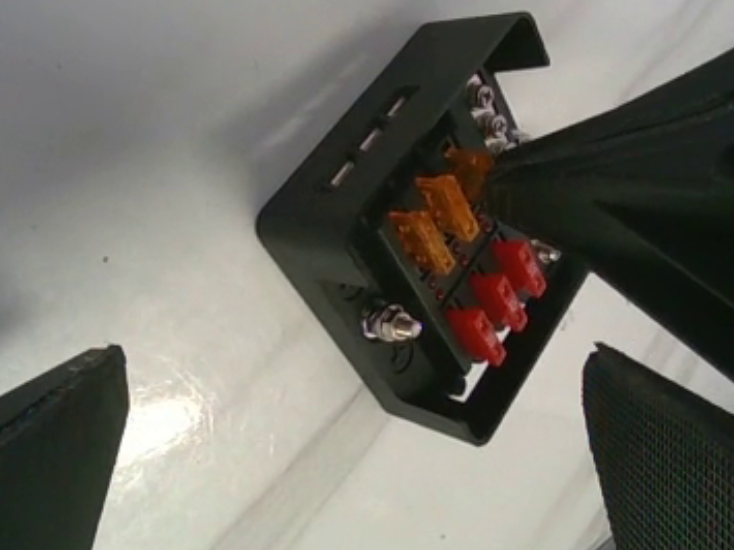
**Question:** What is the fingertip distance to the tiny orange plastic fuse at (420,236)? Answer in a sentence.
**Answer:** Distance from the claw tips to the tiny orange plastic fuse at (420,236) is estimated at 49 mm.

